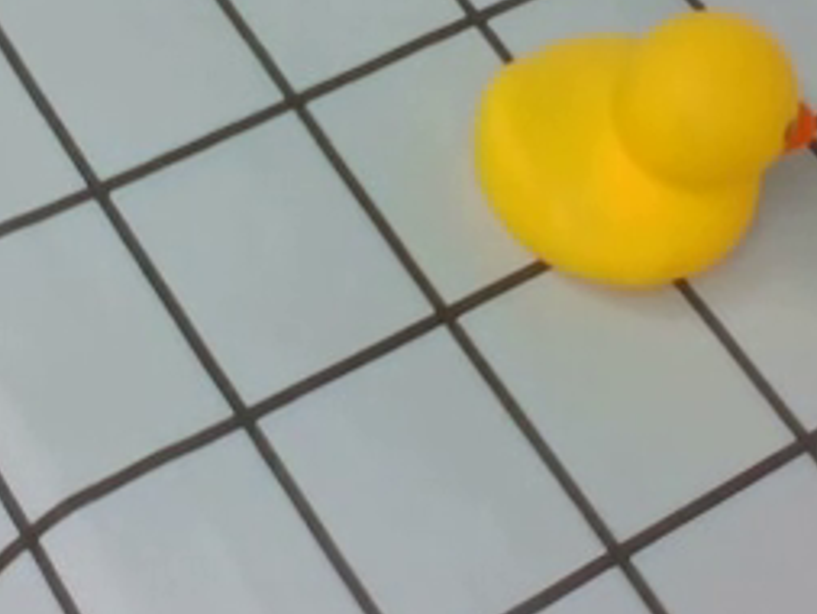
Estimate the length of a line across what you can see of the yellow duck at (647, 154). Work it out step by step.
True size ≈ 6.1 cm
Opposite edges: (485, 190), (816, 117)
Size in the image = √((816 - 485)² + (190 - 117)²) = 339 px
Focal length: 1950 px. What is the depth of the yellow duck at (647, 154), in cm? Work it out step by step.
Depth = focal length · true size / size in the image = 1950 · 6.1 / 339 = 35.1 cm
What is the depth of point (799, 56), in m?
0.379
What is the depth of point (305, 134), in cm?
35.2
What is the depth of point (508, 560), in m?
0.315
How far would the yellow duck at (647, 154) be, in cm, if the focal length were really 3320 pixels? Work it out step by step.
Depth = focal length · true size / size in the image = 3320 · 6.1 / 339 = 59.7 cm
